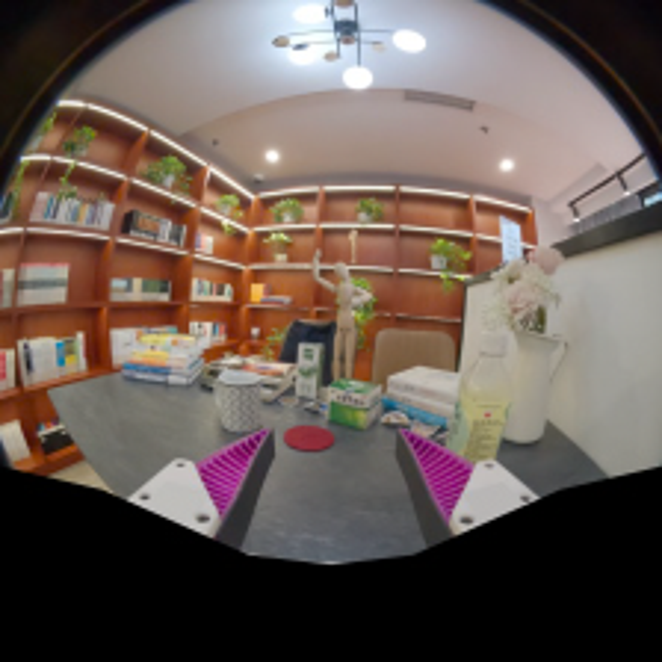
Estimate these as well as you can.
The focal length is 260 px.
**Of the two, the pale lidded container near (x=240, y=397) and the grey table near (x=297, y=474), which is closest to the camera?**
The grey table is closest.

**Please estimate how far the pale lidded container near (x=240, y=397) lies from the red coaster near (x=308, y=438).**
Straight line: 13.3 cm.

**Is the surface at (x=512, y=270) at a shallower depth than the surface at (x=237, y=267)? Reply YES or NO.**
YES

**From the camera, how far is the red coaster near (x=308, y=438)?**
It's about 40.9 cm away.

**In this image, which is closer: the surface at (x=305, y=297) or the surface at (x=359, y=152)?**
The surface at (x=359, y=152) is closest.

**Give me the depth of the surface at (x=489, y=506).**
It's roughly 5.6 cm from the lens.

**Ranking the surface at (x=166, y=388) and the surface at (x=214, y=249) by distance from the camera, which comes out farther?**
I'd go with the surface at (x=214, y=249).

